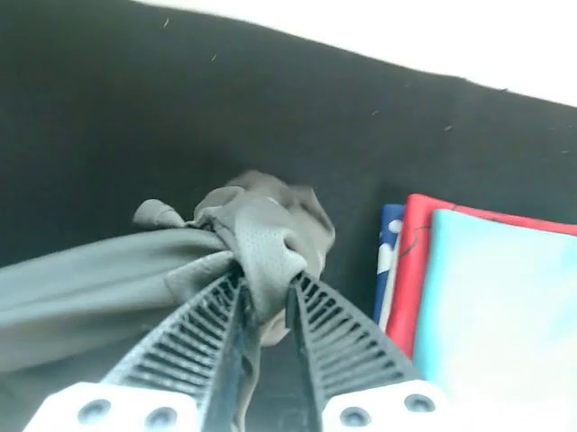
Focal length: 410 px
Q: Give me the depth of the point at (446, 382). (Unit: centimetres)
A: approx. 23.7 centimetres
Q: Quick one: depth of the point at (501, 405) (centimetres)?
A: approx. 23.5 centimetres
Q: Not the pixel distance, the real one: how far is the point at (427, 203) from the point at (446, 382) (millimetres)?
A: approx. 119 millimetres
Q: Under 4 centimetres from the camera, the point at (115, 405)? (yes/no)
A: no
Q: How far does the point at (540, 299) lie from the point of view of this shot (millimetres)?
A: approx. 259 millimetres
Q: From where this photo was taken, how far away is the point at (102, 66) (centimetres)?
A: approx. 36.8 centimetres
